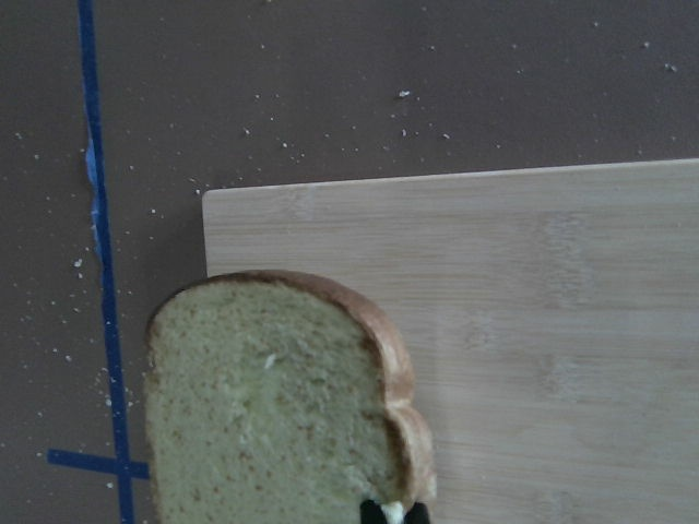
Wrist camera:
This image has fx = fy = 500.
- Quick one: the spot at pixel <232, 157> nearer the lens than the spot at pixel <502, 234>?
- No.
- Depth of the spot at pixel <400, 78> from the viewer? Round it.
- 23 cm.
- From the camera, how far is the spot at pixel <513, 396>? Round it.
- 21 cm.
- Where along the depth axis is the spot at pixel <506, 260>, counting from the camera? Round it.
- 21 cm.
